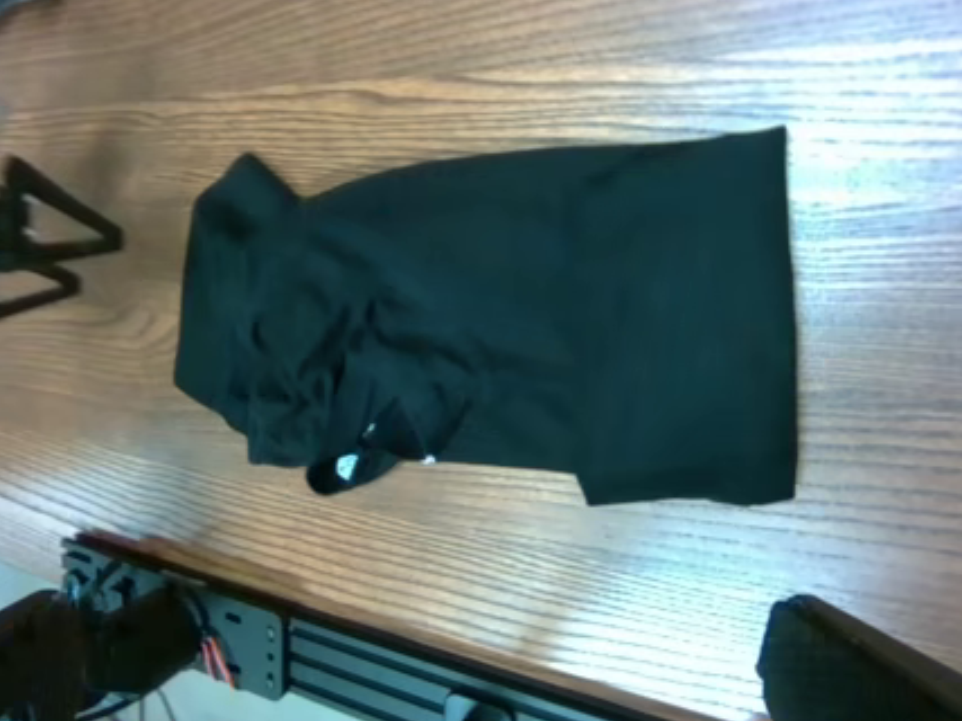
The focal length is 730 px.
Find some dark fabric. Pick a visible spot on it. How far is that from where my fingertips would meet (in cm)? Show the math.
Where the fingertips would meet: at (419, 632), depth ≈ 9.5 cm
Dark fabric: at (510, 309), depth ≈ 41.6 cm
Ahead = object depth − fingertip depth = 41.6 − 9.5 = 32.1 cm
Right of the fingertips ≈ 5.1 cm
Down from the fingertips ≈ -6.6 cm
Straight-line distance = √(ahead² + right² + down²) = √(32.1² + 5.1² + (-6.6)²) = 33.2 cm
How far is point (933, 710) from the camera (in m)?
0.065
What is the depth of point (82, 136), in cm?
59.5
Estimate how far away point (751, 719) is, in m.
0.388
